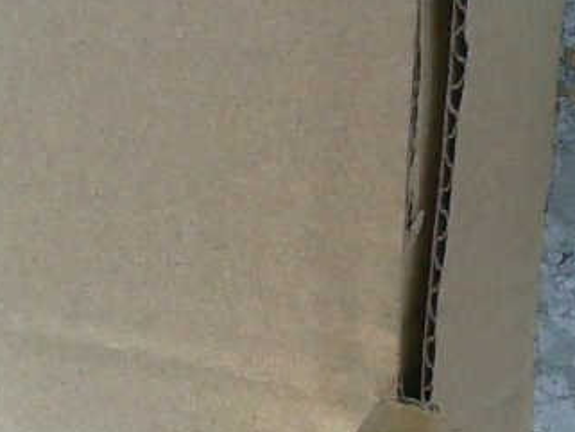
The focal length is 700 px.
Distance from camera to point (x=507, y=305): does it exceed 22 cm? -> No
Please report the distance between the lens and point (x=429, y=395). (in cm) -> It's about 9.6 cm away.
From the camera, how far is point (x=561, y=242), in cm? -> 12.8 cm from the camera.
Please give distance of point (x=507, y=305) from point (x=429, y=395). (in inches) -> Close to 1.2 in.
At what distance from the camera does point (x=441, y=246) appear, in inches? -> The depth is 3.8 in.
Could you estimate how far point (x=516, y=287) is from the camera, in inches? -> The depth is 4.7 in.
